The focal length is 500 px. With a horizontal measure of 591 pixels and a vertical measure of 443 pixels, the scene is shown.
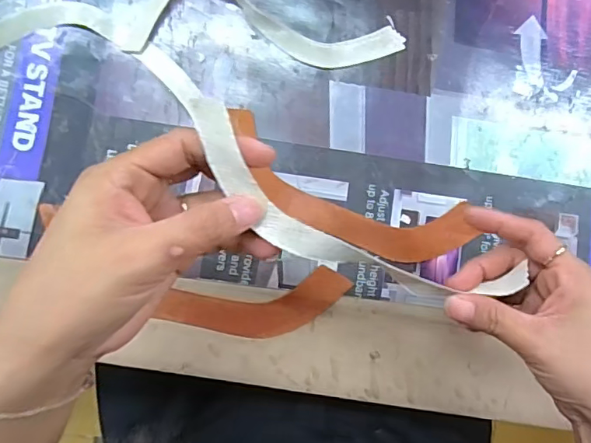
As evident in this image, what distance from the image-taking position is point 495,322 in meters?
0.278

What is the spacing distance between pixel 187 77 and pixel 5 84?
12.2 cm

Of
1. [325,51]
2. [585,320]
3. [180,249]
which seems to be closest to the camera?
[180,249]

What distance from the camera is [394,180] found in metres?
0.366

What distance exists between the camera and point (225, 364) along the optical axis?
14.51 inches

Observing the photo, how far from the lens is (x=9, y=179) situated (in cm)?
37.0

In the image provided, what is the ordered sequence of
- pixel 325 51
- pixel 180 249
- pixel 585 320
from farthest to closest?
pixel 325 51 > pixel 585 320 > pixel 180 249

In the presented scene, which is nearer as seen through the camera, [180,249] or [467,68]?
[180,249]

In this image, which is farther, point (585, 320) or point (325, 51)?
point (325, 51)

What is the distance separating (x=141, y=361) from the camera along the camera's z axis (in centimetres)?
36.8

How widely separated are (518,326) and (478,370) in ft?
0.353

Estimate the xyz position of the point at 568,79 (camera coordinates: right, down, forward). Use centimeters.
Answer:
(21.4, -11.1, 36.3)

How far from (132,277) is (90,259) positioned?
0.058 feet

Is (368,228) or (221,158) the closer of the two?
(221,158)

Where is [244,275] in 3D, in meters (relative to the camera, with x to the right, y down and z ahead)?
(-0.034, 0.037, 0.368)

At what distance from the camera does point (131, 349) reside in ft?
1.201

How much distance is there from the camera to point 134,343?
366 mm

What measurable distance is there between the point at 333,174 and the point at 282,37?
4.18 inches

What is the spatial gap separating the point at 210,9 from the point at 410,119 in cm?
16.7

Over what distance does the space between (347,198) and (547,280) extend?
14.8 centimetres

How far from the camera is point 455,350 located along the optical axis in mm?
368

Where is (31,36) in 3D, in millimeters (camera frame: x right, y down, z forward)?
(-183, -131, 374)

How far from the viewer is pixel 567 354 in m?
0.256
